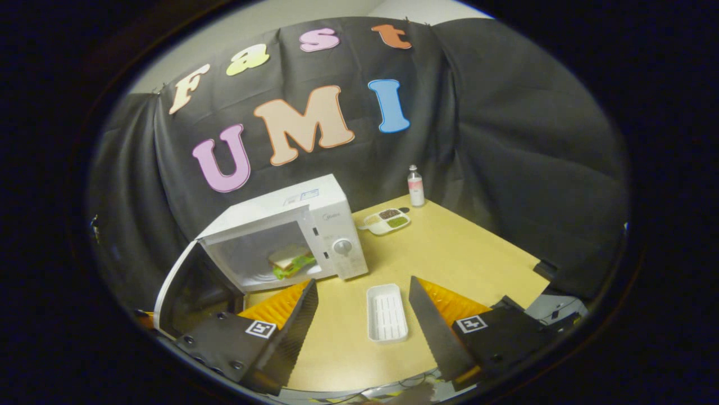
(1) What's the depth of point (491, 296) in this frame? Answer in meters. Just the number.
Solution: 0.267
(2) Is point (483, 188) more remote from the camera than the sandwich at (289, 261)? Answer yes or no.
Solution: yes
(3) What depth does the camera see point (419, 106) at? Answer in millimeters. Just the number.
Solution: 695
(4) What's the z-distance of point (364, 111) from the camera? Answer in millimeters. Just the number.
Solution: 659
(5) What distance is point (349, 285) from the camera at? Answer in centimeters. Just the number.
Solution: 43.3
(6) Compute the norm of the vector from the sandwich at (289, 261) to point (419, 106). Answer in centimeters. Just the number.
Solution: 90.4
